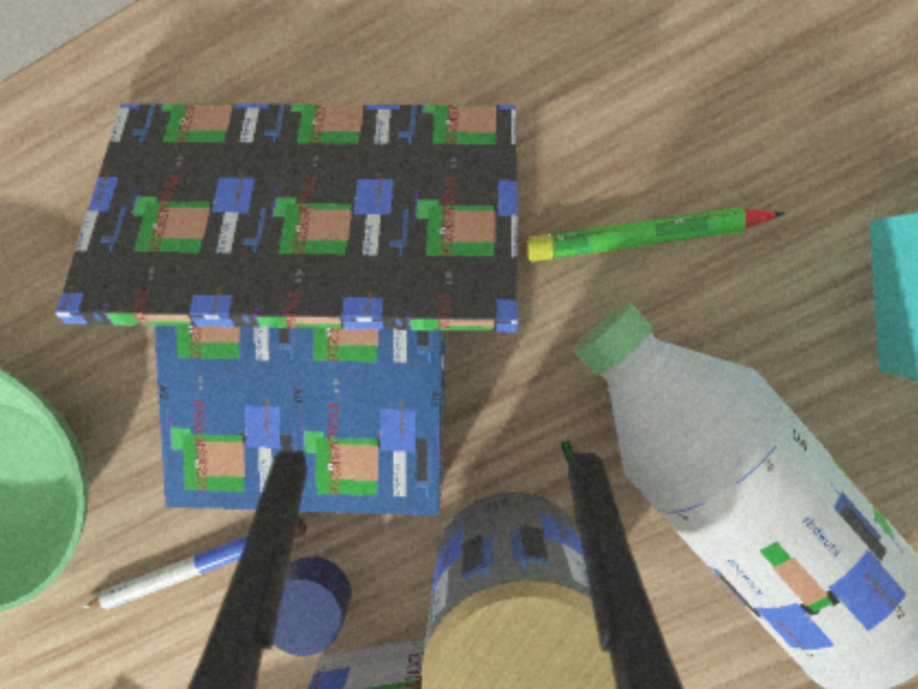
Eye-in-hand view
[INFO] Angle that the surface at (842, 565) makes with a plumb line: 82 degrees
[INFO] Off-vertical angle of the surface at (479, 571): 0 degrees
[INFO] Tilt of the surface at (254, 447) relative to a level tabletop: 0 degrees
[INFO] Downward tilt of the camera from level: 85 degrees
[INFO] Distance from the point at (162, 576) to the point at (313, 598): 0.08 m
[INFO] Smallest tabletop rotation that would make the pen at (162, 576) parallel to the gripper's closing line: 22 degrees
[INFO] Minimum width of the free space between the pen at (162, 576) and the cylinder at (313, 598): 0.01 m
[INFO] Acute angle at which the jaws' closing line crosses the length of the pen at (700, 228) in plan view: 8 degrees
